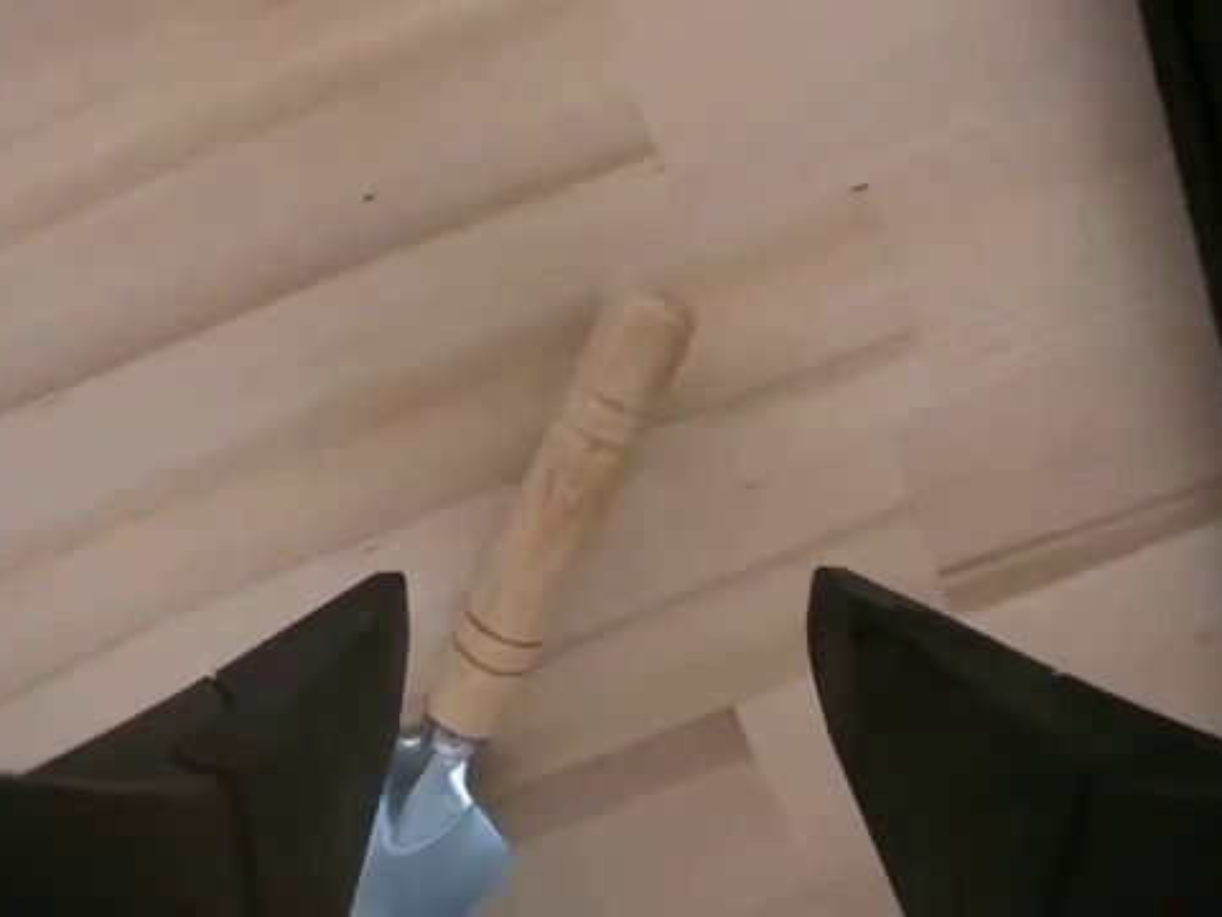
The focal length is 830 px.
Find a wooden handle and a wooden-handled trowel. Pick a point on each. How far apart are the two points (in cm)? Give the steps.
Wooden handle: at (640, 334), depth: about 14.1 cm
Wooden-handled trowel: at (436, 852), depth: about 17.3 cm
Offset across the image: about 11.1 cm
Depth offset = 17.3 - 14.1 = 3.2 cm
Distance = sqrt(offset across the image^2 + depth offset^2) = sqrt(11.1^2 + 3.2^2) = 11.6 cm
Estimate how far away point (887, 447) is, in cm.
16.6
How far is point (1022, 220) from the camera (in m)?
0.16
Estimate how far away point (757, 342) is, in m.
0.16
